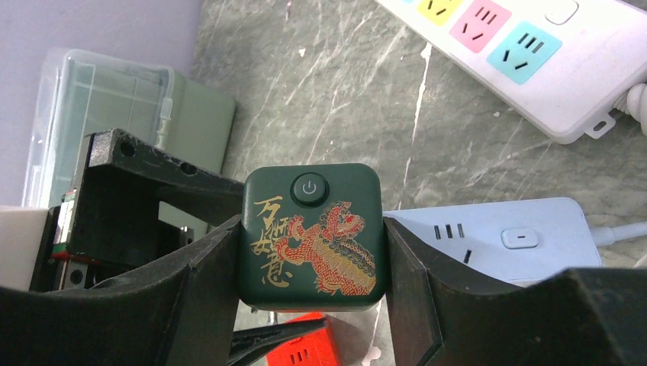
(1) Would the dark green cube socket go between two walls 0.04 meters apart?
Solution: Nope.
(2) If you stretched a string from the dark green cube socket at (309, 236) straight to the light blue power strip at (519, 236), how long would it be in m?
Solution: ~0.111 meters.
(3) Which is nearer to us in this shot, the light blue power strip or the dark green cube socket?
Solution: The dark green cube socket.
